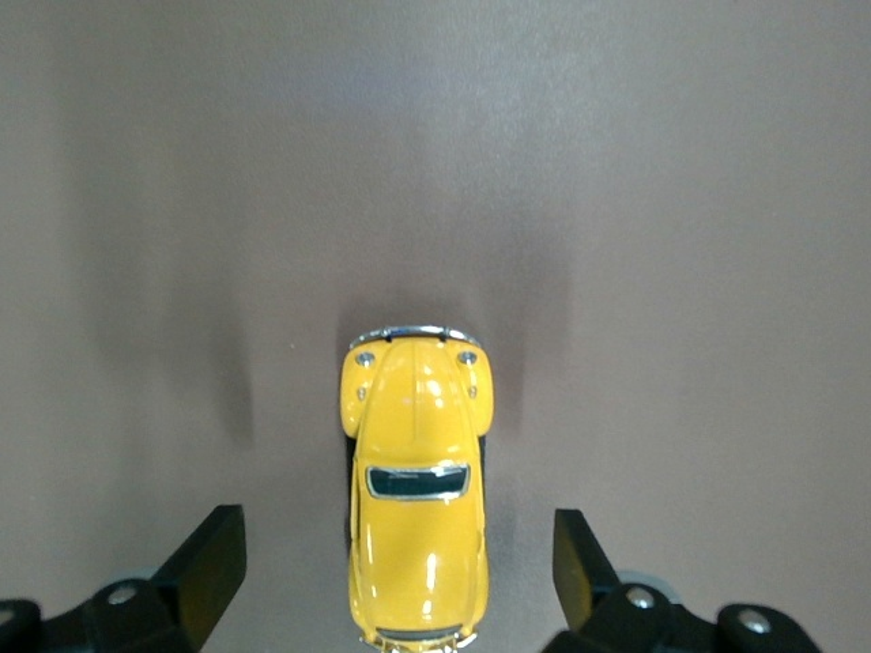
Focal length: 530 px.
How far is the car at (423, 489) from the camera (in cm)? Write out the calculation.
Real size ≈ 3.9 cm
Endpoints: (350, 489), (483, 489)
Size in pixels = 483 - 350 = 133 px
Depth = focal length * real size / size in pixels = 530 * 3.9 / 133 = 15.5 cm
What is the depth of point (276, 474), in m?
0.18
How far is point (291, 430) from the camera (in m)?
0.18
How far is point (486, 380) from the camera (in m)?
0.16
